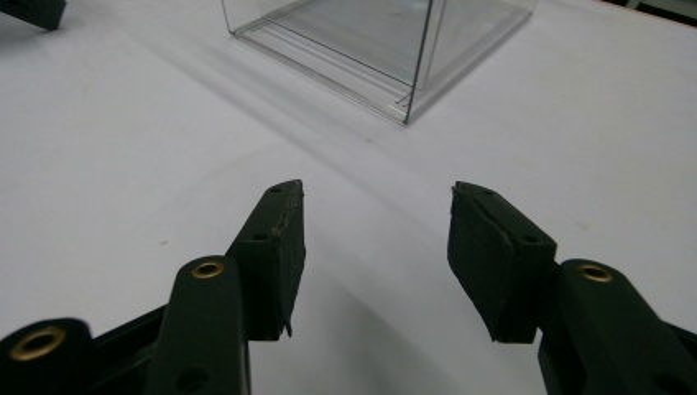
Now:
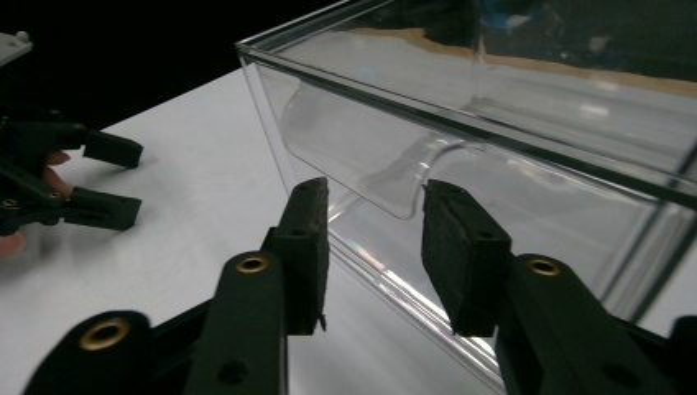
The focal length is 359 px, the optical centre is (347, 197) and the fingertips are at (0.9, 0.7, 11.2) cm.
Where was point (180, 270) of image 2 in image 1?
[118, 58]
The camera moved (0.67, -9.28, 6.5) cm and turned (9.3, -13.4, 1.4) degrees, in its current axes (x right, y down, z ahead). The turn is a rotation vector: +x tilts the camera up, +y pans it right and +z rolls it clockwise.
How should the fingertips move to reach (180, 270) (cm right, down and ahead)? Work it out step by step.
Same point in image 1: (118, 58)
Lens distortion: small
With the camera's turn undone = (118, 58) rotated by (-9.3, 13.4, -1.4) degrees = (227, 136)
Disparity in y = 136 - 270 = -134 px
Pixels from centre = 136 - 197 = -61 px
Depth = (focal length · move down - pixels from centre · move ahead) / disparity = (359 · (-9.28) - (-61) · 6.5) / (-134) = (-3331.52 - (-396.5)) / (-134) = -2935.02 / (-134) = 21.9 cm
Right of the camera = (x - centre x) · depth / focal length = (180 - 347) · 21.9 / 359 = -10.2 cm
Down from the camera = (y - centre y) · depth / focal length = (270 - 197) · 21.9 / 359 = 4.5 cm
Offset = (right, down, depth) - fingertips = (-10.2, 4.5, 21.9) - (0.9, 0.7, 11.2) = (-11.1, 3.8, 10.7) cm
Between the fingers? no
